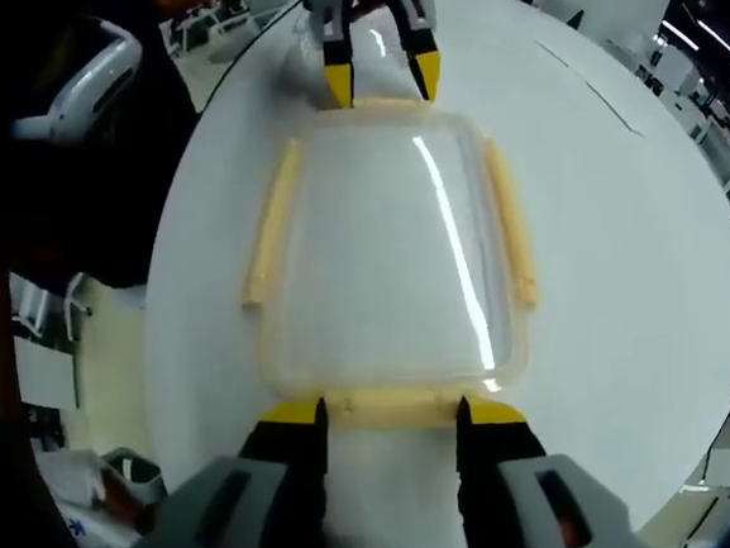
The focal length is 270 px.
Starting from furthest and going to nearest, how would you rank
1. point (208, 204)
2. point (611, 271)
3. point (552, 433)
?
point (208, 204), point (611, 271), point (552, 433)

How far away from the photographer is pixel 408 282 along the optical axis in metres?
0.143

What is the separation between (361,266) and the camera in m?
0.149

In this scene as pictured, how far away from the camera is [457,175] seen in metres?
0.168

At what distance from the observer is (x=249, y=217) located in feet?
0.560

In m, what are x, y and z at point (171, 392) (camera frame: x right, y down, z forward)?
(-0.133, 0.077, 0.131)

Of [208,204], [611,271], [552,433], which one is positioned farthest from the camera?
[208,204]

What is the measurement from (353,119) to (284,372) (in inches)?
7.83

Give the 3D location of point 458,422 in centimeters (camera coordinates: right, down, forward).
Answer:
(3.7, 6.0, 9.1)

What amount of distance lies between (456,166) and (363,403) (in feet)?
0.531

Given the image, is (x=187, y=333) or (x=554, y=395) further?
(x=187, y=333)

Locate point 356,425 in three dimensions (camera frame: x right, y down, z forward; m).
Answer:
(-0.006, 0.074, 0.115)

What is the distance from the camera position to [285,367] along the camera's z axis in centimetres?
13.2

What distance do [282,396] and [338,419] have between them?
0.034 meters

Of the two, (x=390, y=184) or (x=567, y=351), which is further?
(x=390, y=184)

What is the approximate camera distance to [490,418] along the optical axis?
0.254 feet

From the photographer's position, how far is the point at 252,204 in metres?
0.175

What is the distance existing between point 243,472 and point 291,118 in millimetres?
255

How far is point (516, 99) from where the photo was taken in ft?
0.674

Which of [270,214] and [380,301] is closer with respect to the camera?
[380,301]

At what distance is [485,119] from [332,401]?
0.803 feet

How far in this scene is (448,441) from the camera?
0.364 feet

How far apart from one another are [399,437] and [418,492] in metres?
0.036
